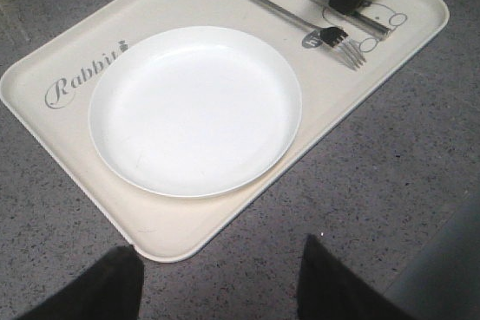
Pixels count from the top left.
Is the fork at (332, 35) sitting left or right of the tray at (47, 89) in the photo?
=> right
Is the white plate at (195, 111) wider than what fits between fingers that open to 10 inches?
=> no
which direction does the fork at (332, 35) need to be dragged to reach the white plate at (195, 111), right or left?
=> left
